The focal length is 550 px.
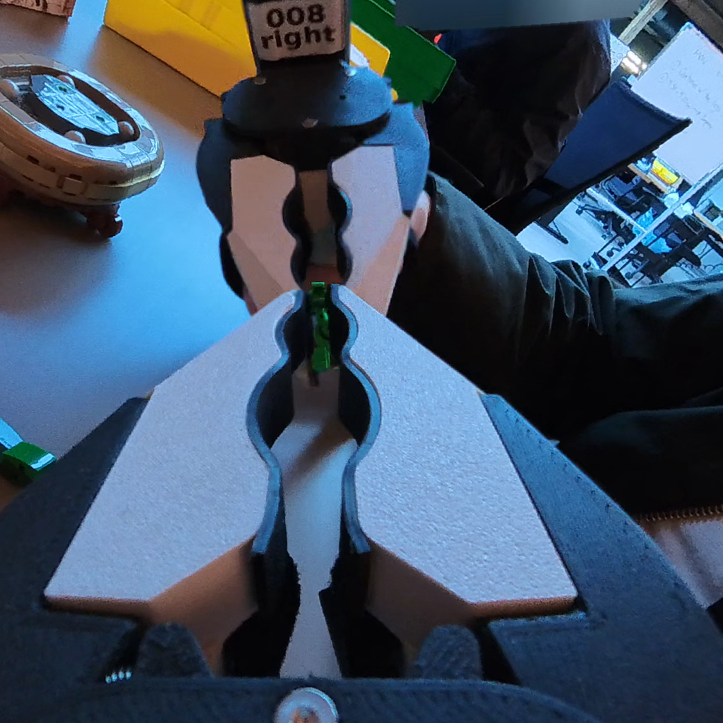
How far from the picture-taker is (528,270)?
1.286 ft

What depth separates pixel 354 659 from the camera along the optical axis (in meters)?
0.22

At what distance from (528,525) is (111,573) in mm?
54

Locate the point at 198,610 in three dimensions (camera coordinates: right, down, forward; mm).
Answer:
(-20, 30, 67)

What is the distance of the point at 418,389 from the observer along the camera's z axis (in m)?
0.10

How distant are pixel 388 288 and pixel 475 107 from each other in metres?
0.98

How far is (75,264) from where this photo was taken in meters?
0.27

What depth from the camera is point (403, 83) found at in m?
0.89

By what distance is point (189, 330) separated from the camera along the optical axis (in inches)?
11.45

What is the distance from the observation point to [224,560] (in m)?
0.07

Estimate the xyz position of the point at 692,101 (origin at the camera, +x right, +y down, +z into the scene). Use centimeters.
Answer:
(200.9, -161.6, 344.9)

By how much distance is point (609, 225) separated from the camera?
4.92 meters

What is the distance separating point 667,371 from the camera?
39.6 centimetres

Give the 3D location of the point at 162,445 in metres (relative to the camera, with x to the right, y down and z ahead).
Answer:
(-0.032, 0.013, 0.084)
